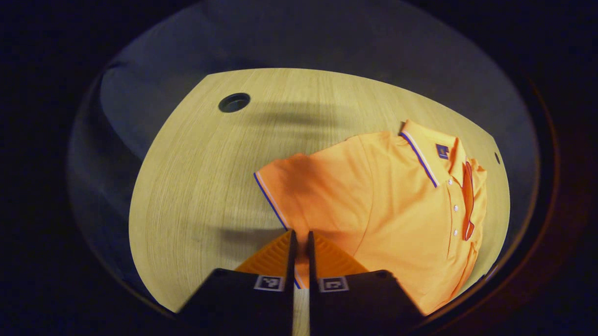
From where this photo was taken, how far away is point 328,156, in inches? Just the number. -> 6.9
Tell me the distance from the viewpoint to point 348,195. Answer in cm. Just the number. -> 15.6
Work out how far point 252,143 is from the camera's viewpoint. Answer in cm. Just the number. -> 18.2
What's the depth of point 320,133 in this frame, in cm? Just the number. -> 18.9
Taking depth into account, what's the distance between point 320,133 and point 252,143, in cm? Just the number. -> 8.5
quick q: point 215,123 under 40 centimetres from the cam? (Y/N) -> Y
